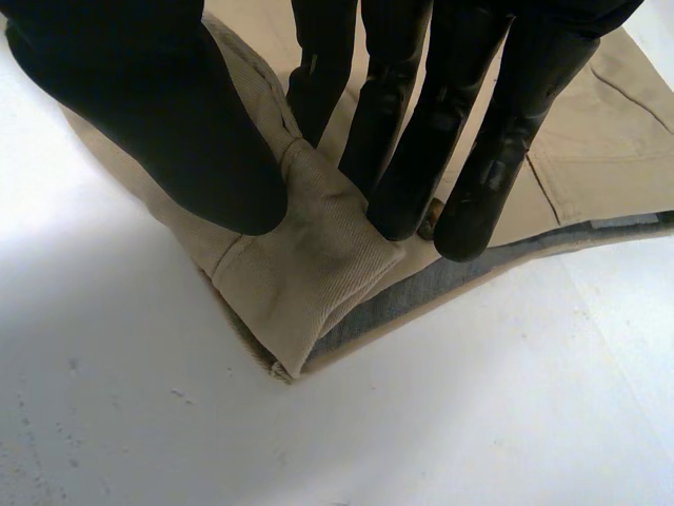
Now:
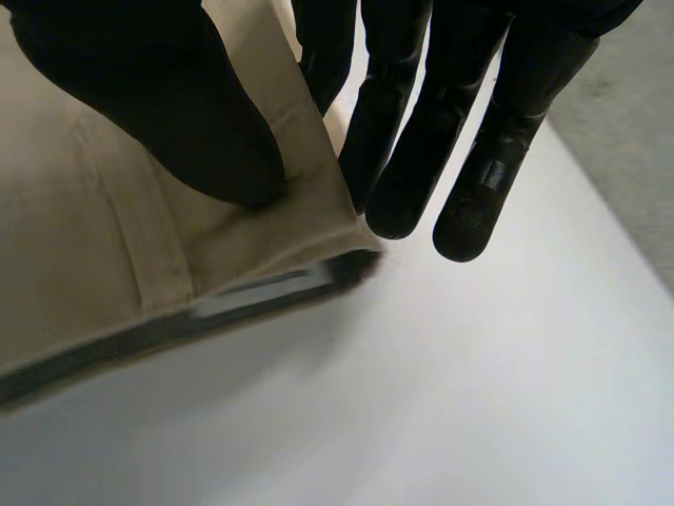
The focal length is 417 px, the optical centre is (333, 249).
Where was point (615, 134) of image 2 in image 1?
out of view
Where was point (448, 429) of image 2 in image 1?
out of view
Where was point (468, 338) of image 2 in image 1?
out of view
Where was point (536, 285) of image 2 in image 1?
out of view
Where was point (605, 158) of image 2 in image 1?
out of view
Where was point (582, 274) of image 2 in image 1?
out of view
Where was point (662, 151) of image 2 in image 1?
out of view
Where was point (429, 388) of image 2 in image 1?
out of view
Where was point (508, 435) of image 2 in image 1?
out of view
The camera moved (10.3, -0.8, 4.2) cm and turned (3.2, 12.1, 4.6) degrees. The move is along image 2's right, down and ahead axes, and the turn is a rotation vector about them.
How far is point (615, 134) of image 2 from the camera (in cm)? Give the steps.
In image 1: out of view, so can't triangulate
Depth ≈ 54.0 cm
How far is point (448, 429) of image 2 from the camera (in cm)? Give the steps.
In image 1: out of view, so can't triangulate
Depth ≈ 22.4 cm
